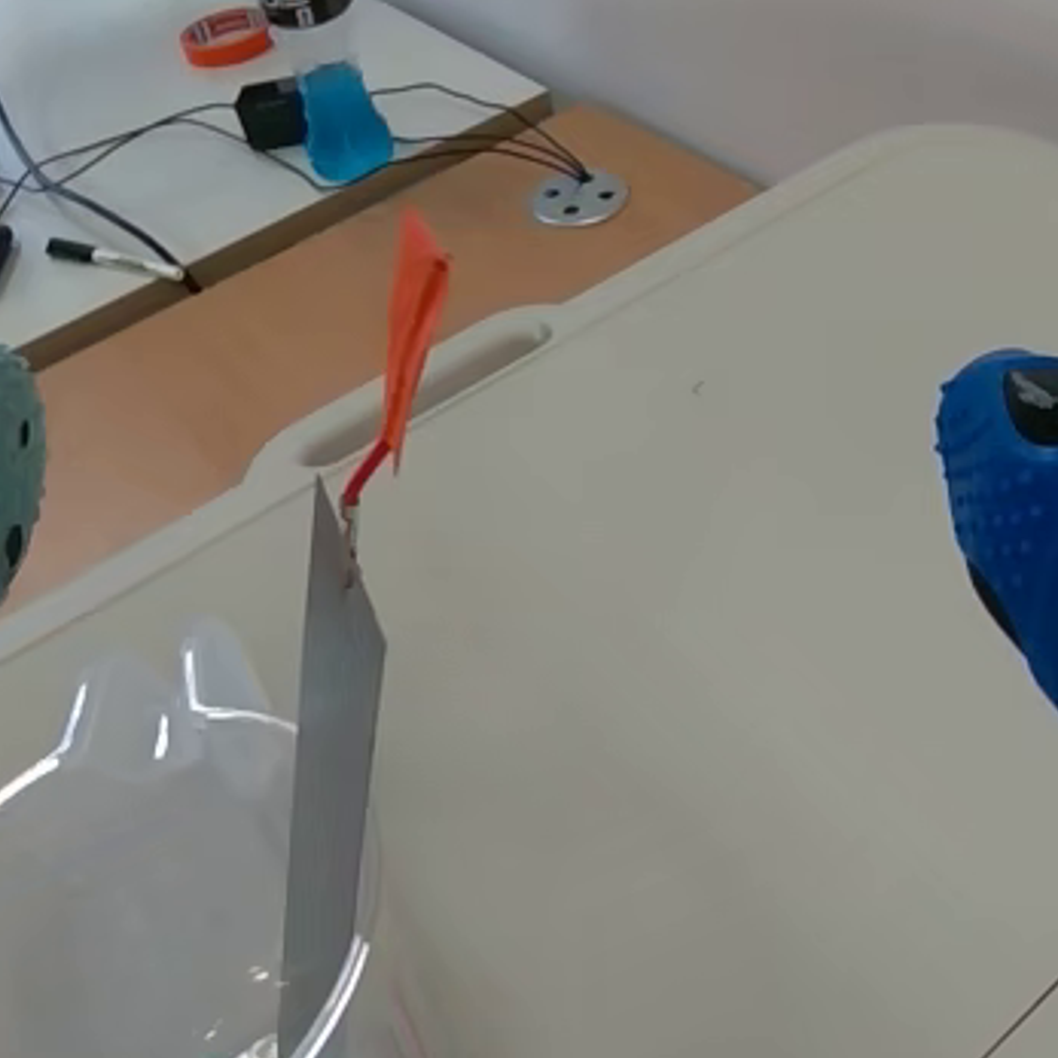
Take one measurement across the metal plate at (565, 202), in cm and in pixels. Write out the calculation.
Actual span: about 7.3 cm
Edge pixels: (532, 198), (626, 198)
Apparent span = 626 - 532 = 94 px
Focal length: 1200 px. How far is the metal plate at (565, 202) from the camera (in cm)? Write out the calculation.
Depth = focal length * actual span / apparent span = 1200 * 7.3 / 94 = 93.2 cm
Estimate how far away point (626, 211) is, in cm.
88.1
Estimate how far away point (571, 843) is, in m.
0.291
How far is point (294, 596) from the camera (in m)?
0.360
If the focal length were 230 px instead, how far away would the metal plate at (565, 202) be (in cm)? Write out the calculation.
Depth = focal length * actual span / apparent span = 230 * 7.3 / 94 = 17.9 cm
